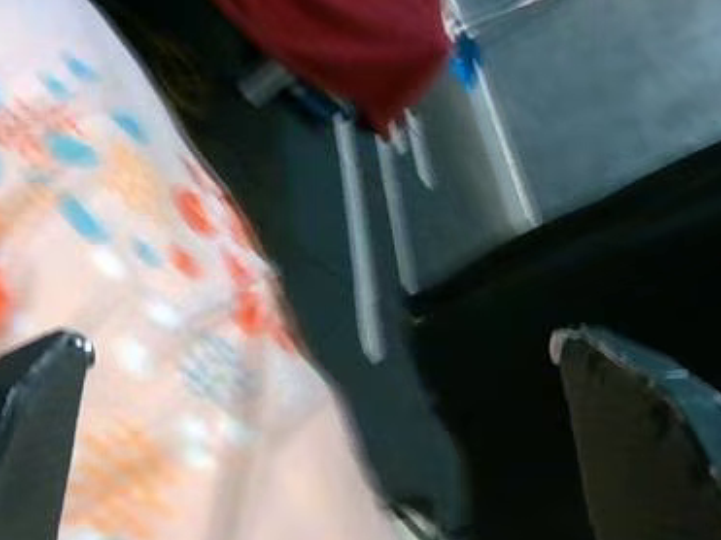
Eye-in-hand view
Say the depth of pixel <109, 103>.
41.3 cm
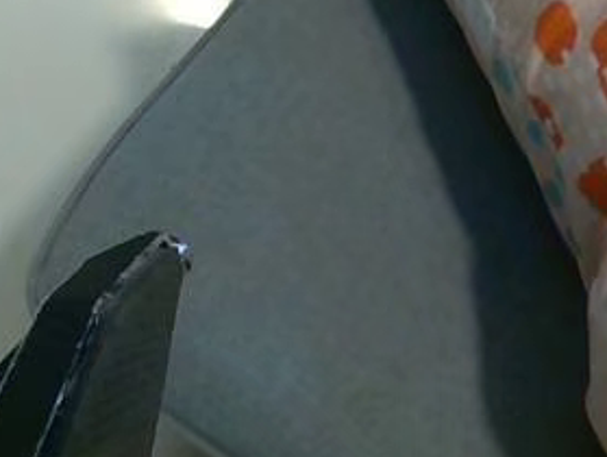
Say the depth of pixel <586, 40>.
34.7 cm
